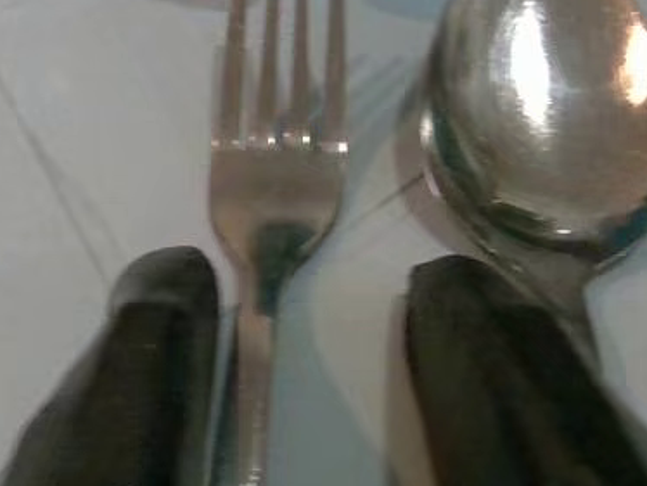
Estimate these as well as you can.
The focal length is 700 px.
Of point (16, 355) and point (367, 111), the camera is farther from point (367, 111).
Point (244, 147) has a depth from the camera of 0.12 m.
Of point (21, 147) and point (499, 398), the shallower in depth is point (499, 398).
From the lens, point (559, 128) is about 0.11 m away.
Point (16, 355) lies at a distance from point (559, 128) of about 0.09 m.
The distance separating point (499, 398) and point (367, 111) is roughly 0.07 m.
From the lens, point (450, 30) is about 0.12 m away.
